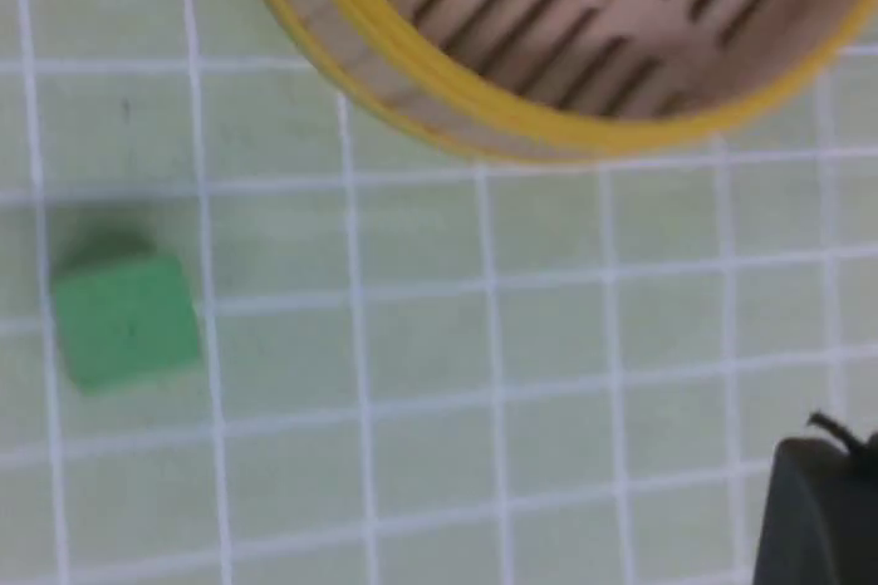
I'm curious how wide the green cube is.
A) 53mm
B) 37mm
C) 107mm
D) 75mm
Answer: B
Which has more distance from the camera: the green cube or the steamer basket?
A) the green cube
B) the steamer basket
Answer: B
